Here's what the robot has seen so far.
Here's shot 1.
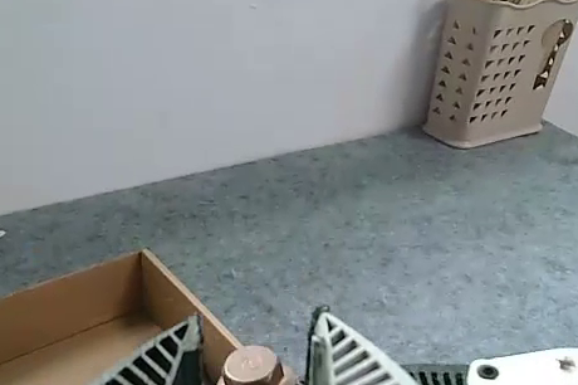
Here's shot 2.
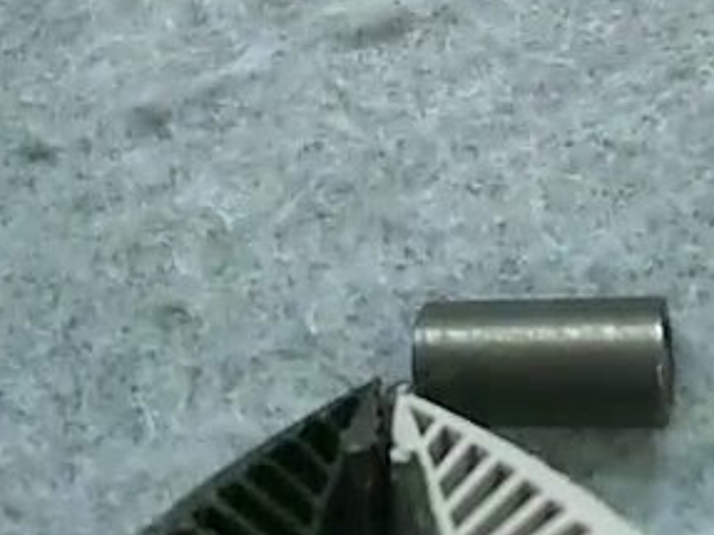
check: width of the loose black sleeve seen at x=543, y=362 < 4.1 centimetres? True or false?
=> true
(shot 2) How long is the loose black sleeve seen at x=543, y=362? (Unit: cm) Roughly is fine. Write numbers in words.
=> three centimetres
